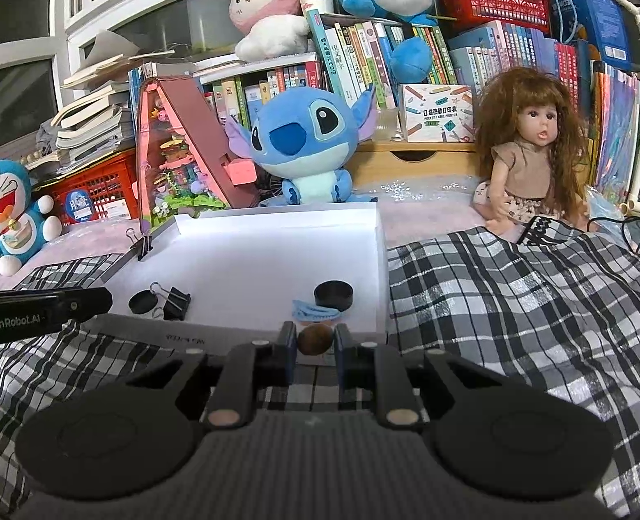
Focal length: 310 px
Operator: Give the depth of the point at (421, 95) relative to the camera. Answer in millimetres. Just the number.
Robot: 414
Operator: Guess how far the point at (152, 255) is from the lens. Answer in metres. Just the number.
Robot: 0.369
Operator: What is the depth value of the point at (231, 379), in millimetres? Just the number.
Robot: 71
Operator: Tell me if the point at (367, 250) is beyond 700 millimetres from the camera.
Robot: no
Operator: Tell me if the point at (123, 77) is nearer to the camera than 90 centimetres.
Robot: yes
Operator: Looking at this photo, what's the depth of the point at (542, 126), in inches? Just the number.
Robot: 11.7
